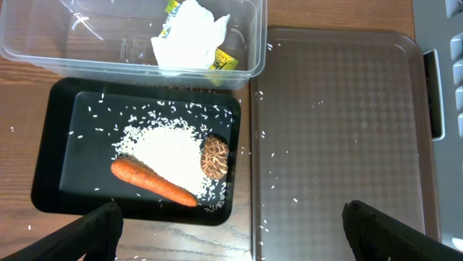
Left/right direction to push the black tray at pixel (74, 160) to the white tissue at pixel (184, 51): right.
The white tissue at pixel (184, 51) is the target; the vertical direction the black tray at pixel (74, 160) needs to travel in the image is up.
